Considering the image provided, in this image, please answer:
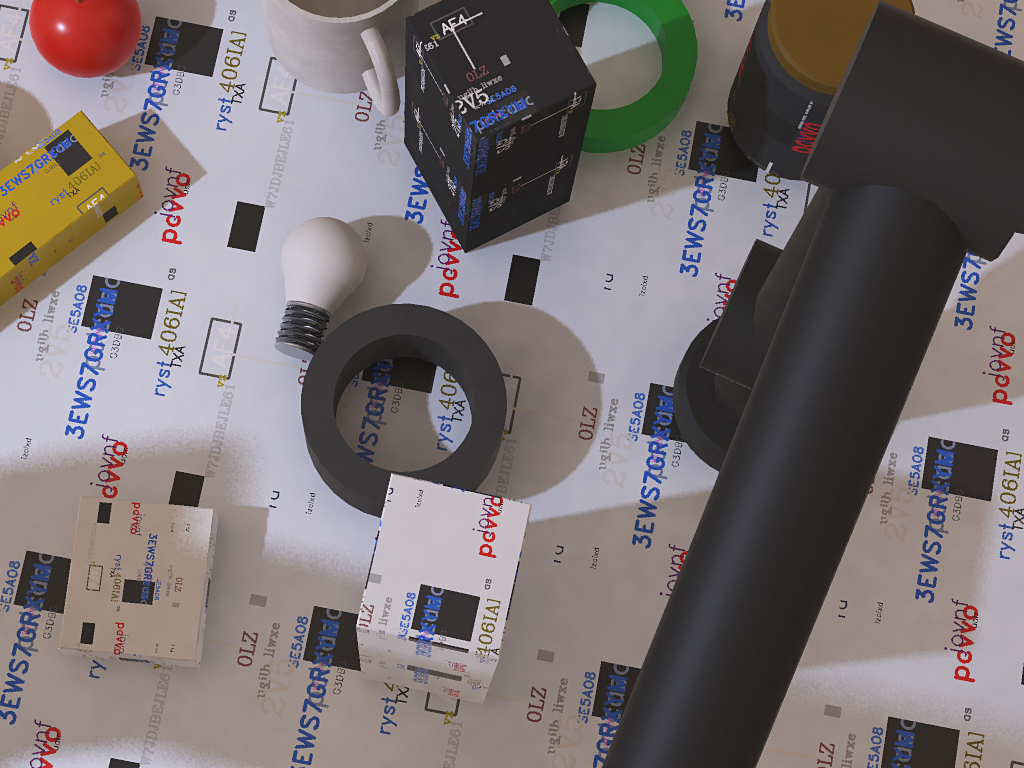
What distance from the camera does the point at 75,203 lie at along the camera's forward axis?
126.1cm

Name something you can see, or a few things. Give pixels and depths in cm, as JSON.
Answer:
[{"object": "mug", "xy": [342, 44], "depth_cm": 125.3}]

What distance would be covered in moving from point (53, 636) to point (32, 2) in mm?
353

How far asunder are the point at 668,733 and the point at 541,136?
0.412 meters

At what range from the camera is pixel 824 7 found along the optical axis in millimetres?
1196

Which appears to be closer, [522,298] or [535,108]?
[535,108]

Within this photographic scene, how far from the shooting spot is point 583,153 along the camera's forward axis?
1.323 m

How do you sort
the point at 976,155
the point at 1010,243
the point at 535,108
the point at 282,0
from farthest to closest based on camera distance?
the point at 1010,243, the point at 282,0, the point at 535,108, the point at 976,155

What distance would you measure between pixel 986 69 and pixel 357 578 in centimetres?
55.5

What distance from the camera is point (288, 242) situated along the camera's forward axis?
4.146 feet

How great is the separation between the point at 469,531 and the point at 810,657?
0.281 m

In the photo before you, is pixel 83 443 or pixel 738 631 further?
pixel 83 443

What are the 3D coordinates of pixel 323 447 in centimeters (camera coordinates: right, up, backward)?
(-10.1, -3.4, -122.5)

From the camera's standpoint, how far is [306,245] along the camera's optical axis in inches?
49.36

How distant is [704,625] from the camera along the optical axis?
2.777 feet

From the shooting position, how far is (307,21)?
4.034 ft

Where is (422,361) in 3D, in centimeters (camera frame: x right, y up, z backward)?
(-5.0, 1.3, -128.9)

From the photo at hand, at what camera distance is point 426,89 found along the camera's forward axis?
46.47 inches
